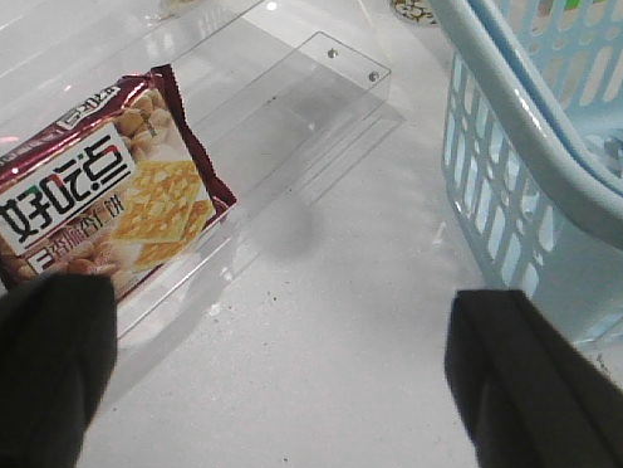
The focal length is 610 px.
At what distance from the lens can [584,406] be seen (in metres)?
0.082

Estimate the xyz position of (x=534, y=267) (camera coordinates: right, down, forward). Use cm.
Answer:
(11.8, 1.7, 33.4)

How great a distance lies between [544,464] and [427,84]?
479mm

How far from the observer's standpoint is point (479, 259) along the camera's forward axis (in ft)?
1.378

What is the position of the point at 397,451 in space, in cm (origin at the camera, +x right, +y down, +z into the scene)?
(4.8, 12.1, 36.0)

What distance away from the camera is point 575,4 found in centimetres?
39.6

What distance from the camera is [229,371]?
0.385 metres

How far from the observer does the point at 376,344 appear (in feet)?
1.294

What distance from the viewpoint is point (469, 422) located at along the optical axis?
0.333 feet

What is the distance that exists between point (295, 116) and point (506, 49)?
0.251 meters

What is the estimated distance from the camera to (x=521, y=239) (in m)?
0.338

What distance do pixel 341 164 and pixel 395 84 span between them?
0.329 feet

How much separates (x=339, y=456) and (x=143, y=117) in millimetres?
221

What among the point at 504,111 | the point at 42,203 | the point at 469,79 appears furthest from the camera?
the point at 469,79

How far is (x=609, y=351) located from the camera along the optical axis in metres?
0.393

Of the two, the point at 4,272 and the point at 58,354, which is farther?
the point at 4,272

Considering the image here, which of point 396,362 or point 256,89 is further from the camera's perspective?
point 256,89

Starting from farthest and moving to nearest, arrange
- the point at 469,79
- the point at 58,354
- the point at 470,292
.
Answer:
the point at 469,79, the point at 470,292, the point at 58,354

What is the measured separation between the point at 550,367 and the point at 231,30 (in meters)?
0.530

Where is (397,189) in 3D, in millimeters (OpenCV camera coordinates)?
(64, -33, 460)

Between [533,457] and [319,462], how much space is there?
299mm

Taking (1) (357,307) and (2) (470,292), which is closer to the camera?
(2) (470,292)

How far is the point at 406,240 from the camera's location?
1.429 feet
